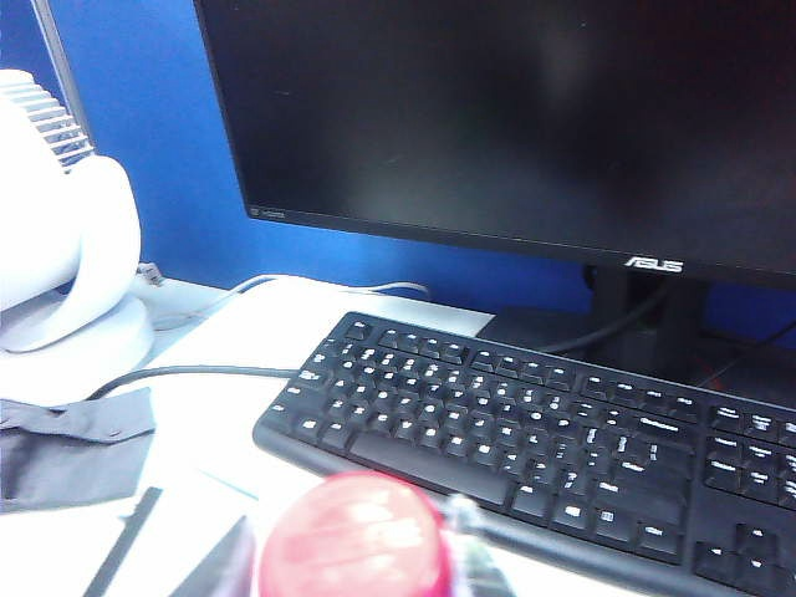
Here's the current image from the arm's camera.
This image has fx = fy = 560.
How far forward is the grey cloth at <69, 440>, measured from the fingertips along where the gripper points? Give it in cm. 23.2
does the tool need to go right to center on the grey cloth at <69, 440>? no
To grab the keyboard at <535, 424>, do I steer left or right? right
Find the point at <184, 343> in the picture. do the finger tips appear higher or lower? lower
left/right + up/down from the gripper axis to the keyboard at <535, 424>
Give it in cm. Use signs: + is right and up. (9.2, -19.2)
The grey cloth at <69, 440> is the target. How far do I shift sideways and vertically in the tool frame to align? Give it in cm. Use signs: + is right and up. (-24.2, -22.5)
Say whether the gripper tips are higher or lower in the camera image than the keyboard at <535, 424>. lower
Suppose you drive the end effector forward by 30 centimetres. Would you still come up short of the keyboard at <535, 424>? no
